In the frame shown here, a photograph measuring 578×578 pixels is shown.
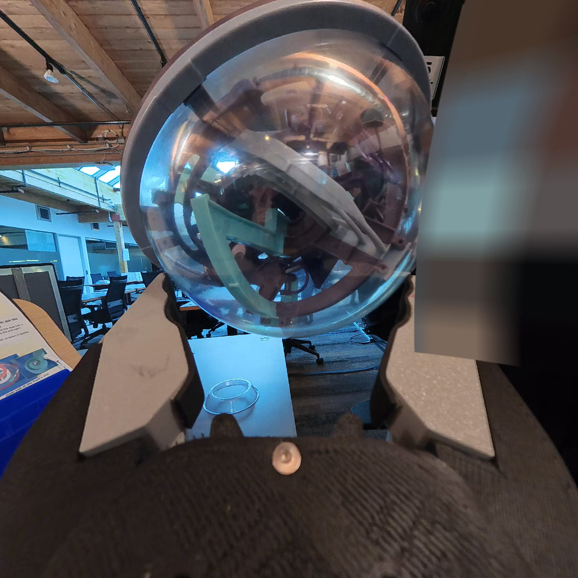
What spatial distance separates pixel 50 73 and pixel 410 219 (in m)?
4.341

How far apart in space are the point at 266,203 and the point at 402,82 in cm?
6.9

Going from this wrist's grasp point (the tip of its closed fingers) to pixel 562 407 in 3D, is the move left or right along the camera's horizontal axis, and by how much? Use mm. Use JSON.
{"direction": "right", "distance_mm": 242}

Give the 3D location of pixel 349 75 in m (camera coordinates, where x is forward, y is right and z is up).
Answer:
(0.087, 0.022, 0.077)

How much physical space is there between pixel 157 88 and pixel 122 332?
0.083 metres

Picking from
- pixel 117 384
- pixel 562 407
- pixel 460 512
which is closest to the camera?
pixel 460 512

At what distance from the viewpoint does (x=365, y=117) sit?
9.1 centimetres

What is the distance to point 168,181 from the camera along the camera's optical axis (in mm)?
94

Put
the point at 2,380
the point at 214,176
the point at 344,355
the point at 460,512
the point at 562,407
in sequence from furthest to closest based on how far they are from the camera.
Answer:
1. the point at 344,355
2. the point at 2,380
3. the point at 562,407
4. the point at 214,176
5. the point at 460,512

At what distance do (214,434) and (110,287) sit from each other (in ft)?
13.709

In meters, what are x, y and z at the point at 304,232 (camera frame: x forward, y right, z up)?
(0.100, 0.006, 0.023)

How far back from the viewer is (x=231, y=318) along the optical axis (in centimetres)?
12.1

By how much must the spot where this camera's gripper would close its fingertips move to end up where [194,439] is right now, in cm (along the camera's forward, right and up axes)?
(-9.9, -2.1, -4.8)

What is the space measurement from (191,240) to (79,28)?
12.464 ft

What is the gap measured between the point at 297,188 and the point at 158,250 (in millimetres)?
66

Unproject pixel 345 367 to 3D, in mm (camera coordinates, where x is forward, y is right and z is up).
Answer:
(2311, 538, -744)

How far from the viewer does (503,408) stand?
2.48 inches

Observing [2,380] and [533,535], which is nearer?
[533,535]

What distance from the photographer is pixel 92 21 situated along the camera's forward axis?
91.56 inches

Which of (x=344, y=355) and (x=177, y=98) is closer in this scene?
(x=177, y=98)

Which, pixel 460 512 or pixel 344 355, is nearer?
pixel 460 512

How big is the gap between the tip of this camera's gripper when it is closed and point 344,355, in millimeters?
2602

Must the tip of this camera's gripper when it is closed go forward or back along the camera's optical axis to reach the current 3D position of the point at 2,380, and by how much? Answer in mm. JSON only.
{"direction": "forward", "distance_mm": 242}

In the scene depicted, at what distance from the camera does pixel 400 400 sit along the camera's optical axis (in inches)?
2.54

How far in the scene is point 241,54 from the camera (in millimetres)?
79

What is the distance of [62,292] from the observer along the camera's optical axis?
7.802 ft

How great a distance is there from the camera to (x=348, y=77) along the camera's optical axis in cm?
8.7
